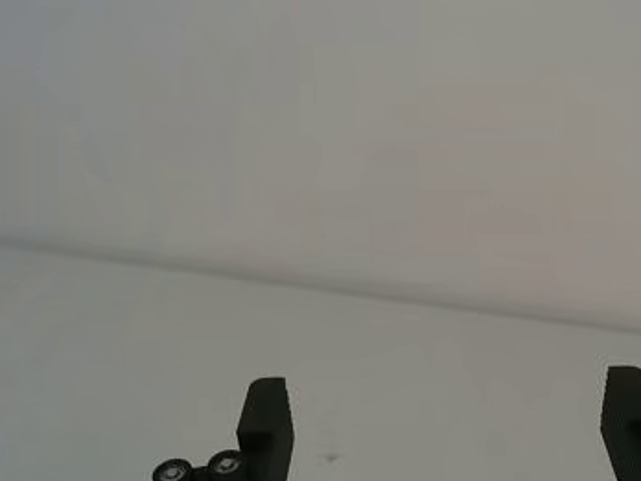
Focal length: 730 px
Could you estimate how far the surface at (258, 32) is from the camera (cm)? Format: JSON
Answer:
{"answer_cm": 40.7}
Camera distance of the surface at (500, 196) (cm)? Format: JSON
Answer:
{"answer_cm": 40.6}
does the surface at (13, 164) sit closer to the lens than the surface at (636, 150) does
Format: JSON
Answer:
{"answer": false}
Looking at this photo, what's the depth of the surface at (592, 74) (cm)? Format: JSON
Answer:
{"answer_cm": 35.7}
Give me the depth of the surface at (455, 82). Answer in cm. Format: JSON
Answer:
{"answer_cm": 38.3}
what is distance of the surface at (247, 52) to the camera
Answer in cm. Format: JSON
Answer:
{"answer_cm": 41.5}
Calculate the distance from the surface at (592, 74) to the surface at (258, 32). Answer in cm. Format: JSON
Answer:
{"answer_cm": 17.7}
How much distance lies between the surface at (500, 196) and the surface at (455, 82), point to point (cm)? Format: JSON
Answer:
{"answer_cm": 6.9}
